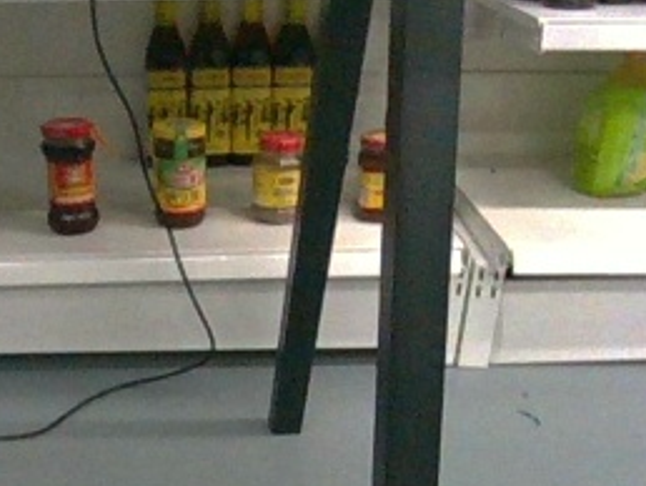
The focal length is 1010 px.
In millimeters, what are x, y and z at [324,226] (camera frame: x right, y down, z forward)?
(-1, -14, 993)

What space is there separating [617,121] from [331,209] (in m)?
0.610

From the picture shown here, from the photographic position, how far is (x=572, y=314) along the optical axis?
4.464 ft

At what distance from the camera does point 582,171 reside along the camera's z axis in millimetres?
1498

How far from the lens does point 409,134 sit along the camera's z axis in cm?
60.9

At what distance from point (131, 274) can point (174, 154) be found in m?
0.160

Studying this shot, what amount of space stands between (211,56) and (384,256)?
90.1cm

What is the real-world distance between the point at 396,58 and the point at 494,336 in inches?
31.63

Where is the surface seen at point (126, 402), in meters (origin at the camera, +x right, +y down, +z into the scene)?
(-0.243, 0.195, 1.215)

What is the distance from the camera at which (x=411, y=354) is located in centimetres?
63.4

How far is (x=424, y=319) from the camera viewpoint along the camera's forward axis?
63.2cm

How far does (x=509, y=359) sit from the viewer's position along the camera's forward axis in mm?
1379

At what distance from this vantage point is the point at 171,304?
123.8cm

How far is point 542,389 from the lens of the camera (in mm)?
1323

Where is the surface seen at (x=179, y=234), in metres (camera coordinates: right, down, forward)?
(-0.183, -0.011, 1.276)

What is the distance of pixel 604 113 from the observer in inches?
57.14
